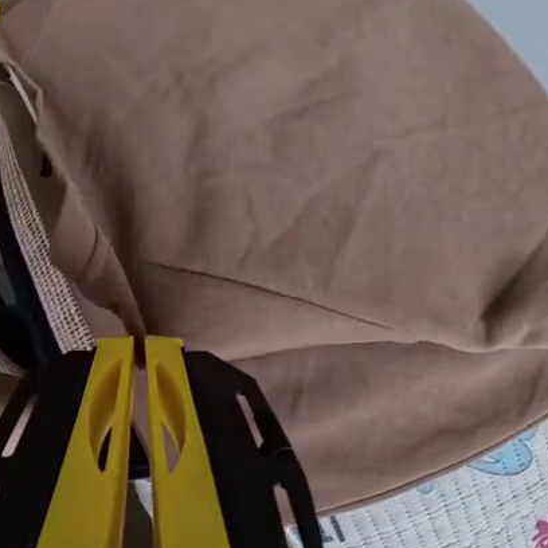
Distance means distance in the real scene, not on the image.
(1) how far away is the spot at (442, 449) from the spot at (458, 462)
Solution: 2.5 centimeters.
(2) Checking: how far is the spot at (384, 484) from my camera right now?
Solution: 34.0 centimeters.
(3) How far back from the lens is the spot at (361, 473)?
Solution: 34.2 centimeters.
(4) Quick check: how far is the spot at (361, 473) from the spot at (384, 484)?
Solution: 2.7 centimeters.
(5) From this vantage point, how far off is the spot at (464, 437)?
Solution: 34.1 centimeters.
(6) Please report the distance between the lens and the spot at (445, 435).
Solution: 34.4 centimeters.
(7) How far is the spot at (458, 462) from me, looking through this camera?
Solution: 34.0 centimeters.
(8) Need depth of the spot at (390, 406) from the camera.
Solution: 34.5 centimeters.
